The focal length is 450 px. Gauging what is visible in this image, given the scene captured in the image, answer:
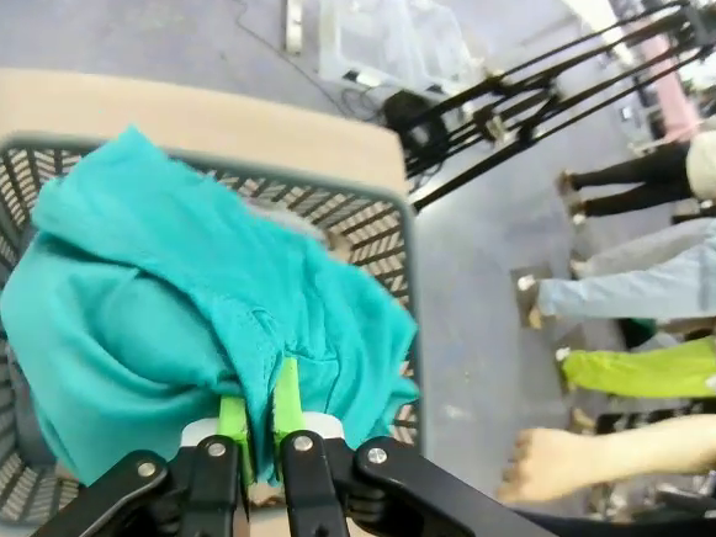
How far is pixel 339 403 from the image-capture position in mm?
152

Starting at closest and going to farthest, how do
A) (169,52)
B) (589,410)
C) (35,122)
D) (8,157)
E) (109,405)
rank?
(109,405)
(8,157)
(35,122)
(169,52)
(589,410)

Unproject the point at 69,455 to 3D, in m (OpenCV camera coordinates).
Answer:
(-0.085, 0.054, 0.104)

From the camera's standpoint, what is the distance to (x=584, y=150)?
111.72 inches

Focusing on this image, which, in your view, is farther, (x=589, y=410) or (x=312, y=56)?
(x=589, y=410)

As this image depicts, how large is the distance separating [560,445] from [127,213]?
47.5cm

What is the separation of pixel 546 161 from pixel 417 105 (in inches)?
42.38

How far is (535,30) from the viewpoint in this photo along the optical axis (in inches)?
114.66

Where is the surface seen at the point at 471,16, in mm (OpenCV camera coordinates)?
(695, -1551, 2399)

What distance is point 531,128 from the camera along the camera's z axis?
1094 millimetres

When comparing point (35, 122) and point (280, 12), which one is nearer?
point (35, 122)

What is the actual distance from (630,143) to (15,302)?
448.8cm

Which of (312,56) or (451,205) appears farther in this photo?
(451,205)

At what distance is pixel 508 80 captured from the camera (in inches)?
42.29

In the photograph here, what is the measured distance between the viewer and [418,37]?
1921 millimetres

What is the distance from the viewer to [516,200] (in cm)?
218.6

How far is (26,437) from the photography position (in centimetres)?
25.4

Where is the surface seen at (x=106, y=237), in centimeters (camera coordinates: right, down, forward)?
(-7.8, -1.0, 12.4)

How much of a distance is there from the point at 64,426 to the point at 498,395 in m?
1.918

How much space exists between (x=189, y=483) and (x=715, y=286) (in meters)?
1.714

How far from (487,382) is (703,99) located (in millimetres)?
4032

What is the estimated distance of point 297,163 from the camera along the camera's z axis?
451 millimetres

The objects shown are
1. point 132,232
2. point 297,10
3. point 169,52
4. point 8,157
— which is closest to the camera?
point 132,232
